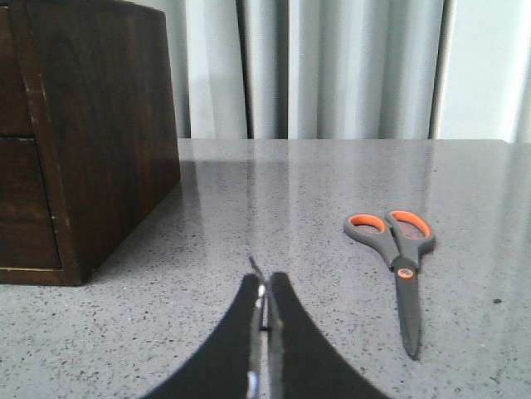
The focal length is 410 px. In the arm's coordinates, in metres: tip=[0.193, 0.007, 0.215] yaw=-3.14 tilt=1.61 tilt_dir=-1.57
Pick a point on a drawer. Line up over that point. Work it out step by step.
Drawer: pixel (28, 247)
Where the gripper would land: below the image
Gap right in the image ≈ -0.179 m
Gap up in the image ≈ 0.169 m
Image right, in the arm's axes = (cos(yaw), sin(yaw)) = (cos(-3.14), sin(-3.14)) = (-1.000, -0.002)
Image up, in the arm's axes = (-sin(yaw), cos(yaw)) = (0.002, -1.000)
Move = gap right * image right + gap up * image up = -0.179 * (-1.000, -0.002) + 0.169 * (0.002, -1.000) = (0.179, -0.169) m
Target = tip + move = (0.193, 0.007) + (0.179, -0.169) = (0.372, -0.162) m
Length of the move = sqrt(0.179^2 + (-0.169)^2) = 0.246 m
Lined up before moving (within 0.02 m)? 0.246 >= 0.02, so no
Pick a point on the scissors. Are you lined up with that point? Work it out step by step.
Scissors: pixel (401, 251)
Where the gripper would land: below the image
Gap right in the image ≈ 0.101 m
Gap up in the image ≈ 0.198 m
Image right, in the arm's axes = (cos(yaw), sin(yaw)) = (cos(-3.14), sin(-3.14)) = (-1.000, -0.002)
Image up, in the arm's axes = (-sin(yaw), cos(yaw)) = (0.002, -1.000)
Move = gap right * image right + gap up * image up = 0.101 * (-1.000, -0.002) + 0.198 * (0.002, -1.000) = (-0.101, -0.198) m
Target = tip + move = (0.193, 0.007) + (-0.101, -0.198) = (0.092, -0.191) m
Length of the move = sqrt((-0.101)^2 + (-0.198)^2) = 0.222 m
Lined up (within 0.02 m)? 0.222 >= 0.02, so no
